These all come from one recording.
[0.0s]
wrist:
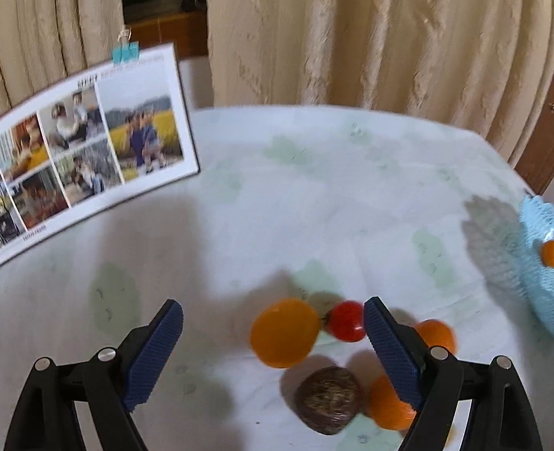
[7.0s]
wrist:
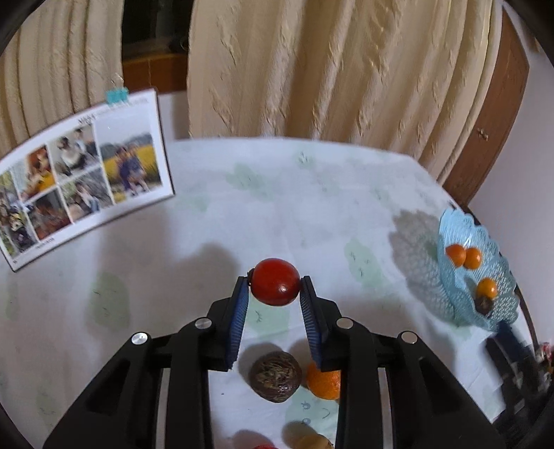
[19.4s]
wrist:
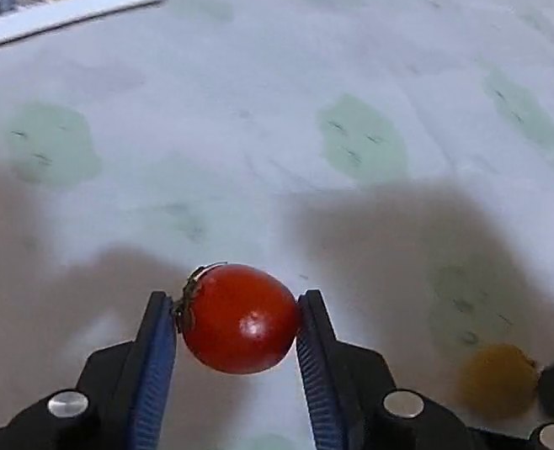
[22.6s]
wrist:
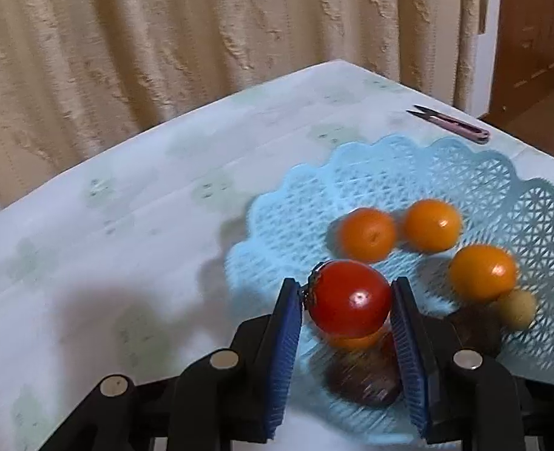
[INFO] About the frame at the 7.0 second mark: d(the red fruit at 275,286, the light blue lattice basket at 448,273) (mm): 214
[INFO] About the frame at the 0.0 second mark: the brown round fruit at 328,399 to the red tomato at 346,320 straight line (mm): 50
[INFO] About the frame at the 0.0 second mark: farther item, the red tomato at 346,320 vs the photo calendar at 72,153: photo calendar
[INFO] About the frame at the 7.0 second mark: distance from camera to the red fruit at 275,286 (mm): 111
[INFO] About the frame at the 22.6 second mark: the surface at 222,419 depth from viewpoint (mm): 68
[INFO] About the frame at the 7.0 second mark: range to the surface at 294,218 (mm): 266
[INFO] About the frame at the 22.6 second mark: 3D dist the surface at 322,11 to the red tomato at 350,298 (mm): 707
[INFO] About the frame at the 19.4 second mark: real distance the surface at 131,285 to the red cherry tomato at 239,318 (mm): 89
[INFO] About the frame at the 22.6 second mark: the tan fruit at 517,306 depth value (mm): 172
